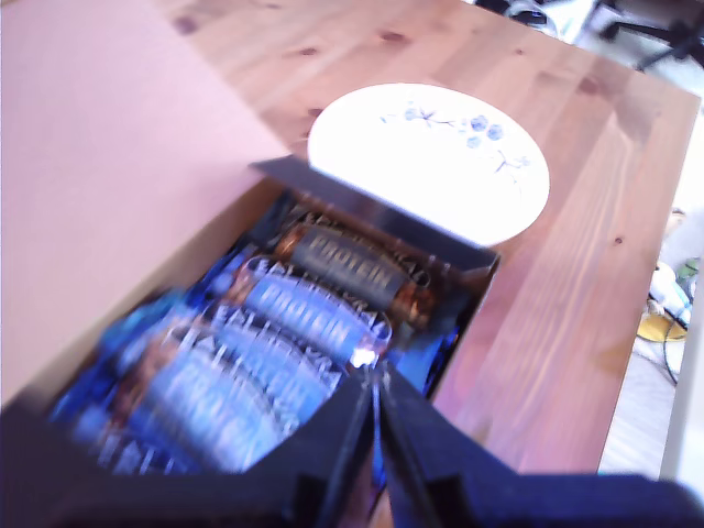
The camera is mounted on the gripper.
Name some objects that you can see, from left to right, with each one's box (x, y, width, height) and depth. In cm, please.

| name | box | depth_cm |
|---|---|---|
| cardboard box | [1, 0, 497, 526] | 24.5 |
| white floral plate | [308, 84, 241, 162] | 44.7 |

